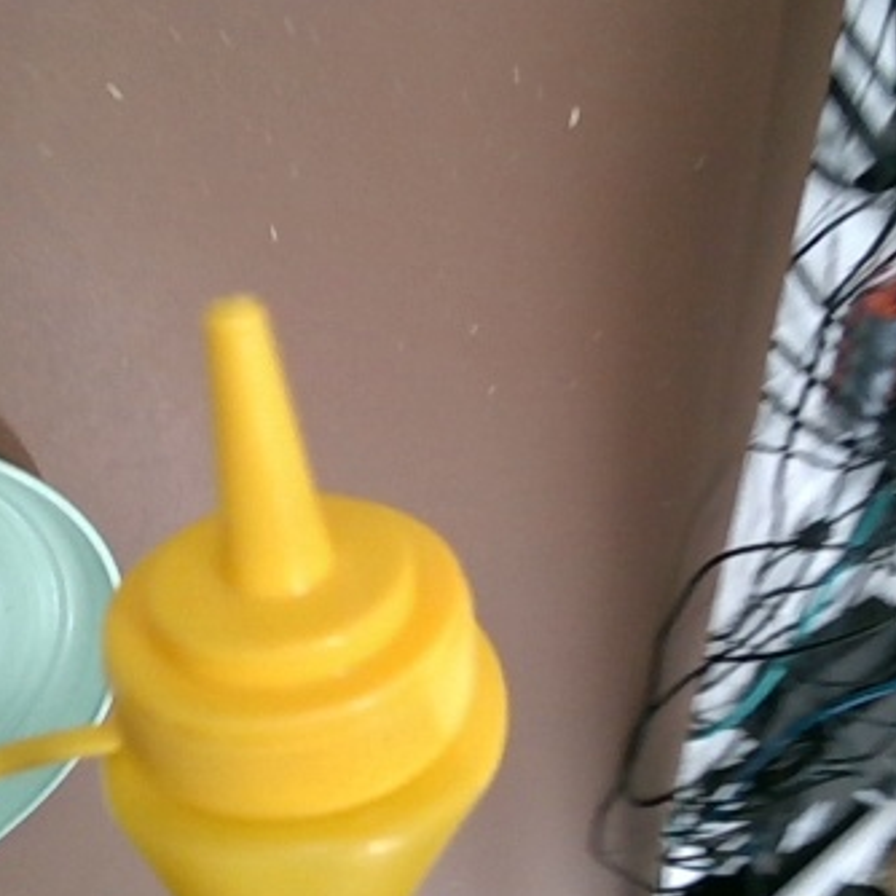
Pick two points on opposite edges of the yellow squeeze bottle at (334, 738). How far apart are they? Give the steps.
Real size ≈ 3.8 cm
Edge pixels: (109, 663), (483, 788)
Size in the image = sqrt((483 - 109)^2 + (788 - 663)^2) = 394 px
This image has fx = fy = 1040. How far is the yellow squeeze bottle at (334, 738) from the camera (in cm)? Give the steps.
Depth = focal length * real size / size in the image = 1040 * 3.8 / 394 = 10.0 cm
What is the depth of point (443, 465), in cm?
44.9
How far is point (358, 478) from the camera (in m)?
0.421
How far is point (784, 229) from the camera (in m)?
0.505
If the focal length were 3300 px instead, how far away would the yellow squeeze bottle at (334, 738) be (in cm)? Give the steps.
Depth = focal length * real size / size in the image = 3300 * 3.8 / 394 = 31.8 cm
